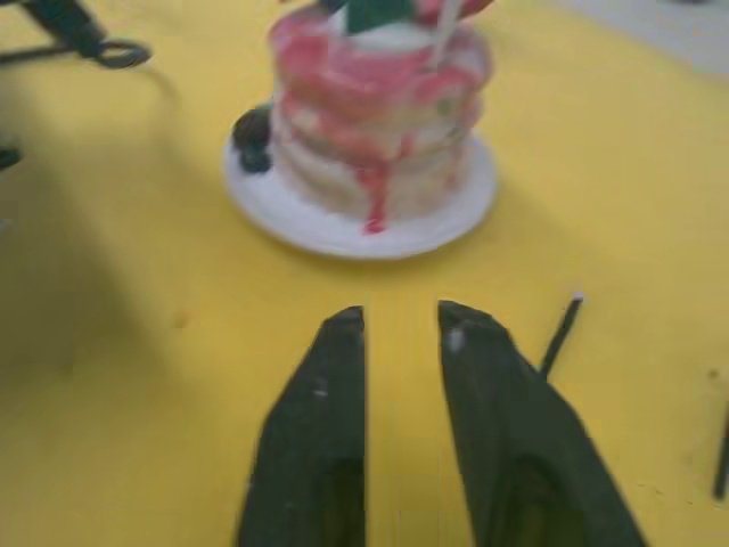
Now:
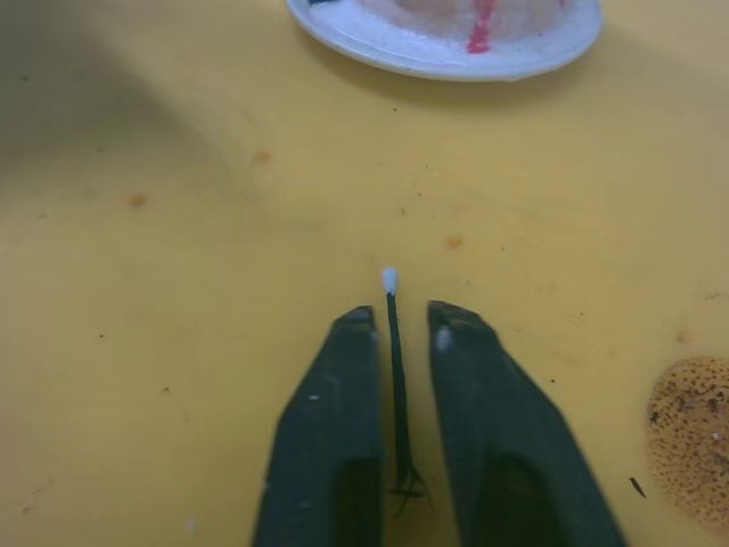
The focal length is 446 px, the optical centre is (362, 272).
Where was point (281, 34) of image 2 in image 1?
[220, 193]
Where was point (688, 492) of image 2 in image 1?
out of view
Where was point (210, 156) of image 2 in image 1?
[136, 323]
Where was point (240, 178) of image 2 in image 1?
[158, 346]
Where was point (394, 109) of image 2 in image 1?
[301, 277]
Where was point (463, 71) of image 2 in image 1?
[356, 251]
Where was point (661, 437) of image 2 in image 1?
out of view
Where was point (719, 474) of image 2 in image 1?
out of view
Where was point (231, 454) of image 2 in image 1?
out of view
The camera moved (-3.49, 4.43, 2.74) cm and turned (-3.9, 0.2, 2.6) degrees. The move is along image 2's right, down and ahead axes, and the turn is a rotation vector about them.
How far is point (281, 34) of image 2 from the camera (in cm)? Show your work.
Match in image 1: (220, 193)
Lens distortion: small
Corrected for the turn = (220, 193) rotated by (3.9, -0.2, -2.6) degrees = (212, 168)
Shift in y = 168 − 34 = 134 px
Pixels from centre = 168 − 272 = -104 px
Depth = (focal length × move down − pixels from centre × move ahead) / shift = (446 × 4.43 − (-104) × 2.74) / 134 = (1975.78 − (-284.96)) / 134 = 2260.74 / 134 = 16.9 cm
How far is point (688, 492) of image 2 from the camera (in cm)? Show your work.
Match in image 1: out of view, so can't triangulate
Depth ≈ 8.4 cm
